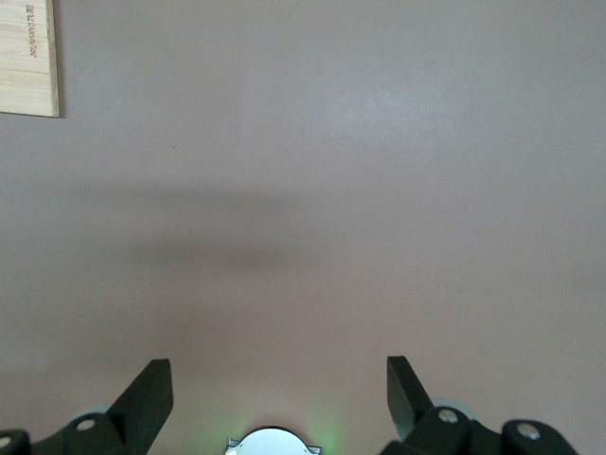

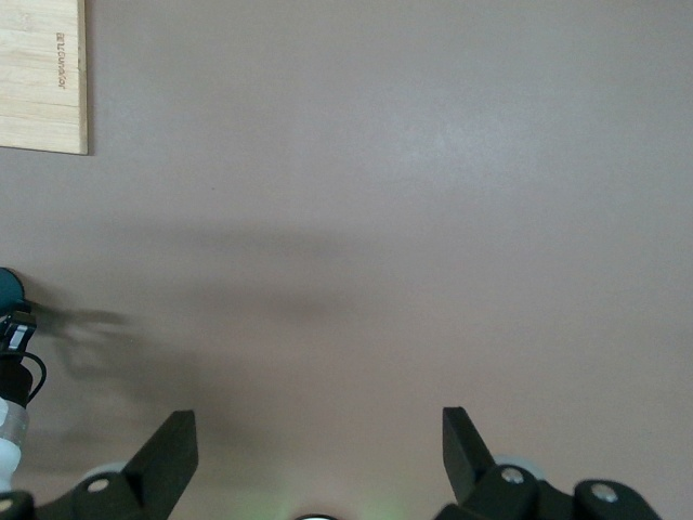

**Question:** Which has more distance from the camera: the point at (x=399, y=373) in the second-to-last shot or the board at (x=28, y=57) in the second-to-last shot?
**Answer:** The board at (x=28, y=57) in the second-to-last shot.

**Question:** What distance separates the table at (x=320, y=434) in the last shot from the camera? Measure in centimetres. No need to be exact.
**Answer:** 65 centimetres.

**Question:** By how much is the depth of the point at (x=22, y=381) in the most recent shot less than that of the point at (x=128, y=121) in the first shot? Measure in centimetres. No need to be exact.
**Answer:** 8 centimetres.

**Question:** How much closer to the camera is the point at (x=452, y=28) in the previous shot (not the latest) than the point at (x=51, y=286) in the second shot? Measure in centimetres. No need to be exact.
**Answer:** 9 centimetres.

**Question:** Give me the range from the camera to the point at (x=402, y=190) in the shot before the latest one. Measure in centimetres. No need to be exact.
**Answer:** 60 centimetres.

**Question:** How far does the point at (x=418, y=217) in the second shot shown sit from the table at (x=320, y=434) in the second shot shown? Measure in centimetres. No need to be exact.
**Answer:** 37 centimetres.

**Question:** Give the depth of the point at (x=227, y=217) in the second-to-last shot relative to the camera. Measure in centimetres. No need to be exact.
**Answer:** 61 centimetres.

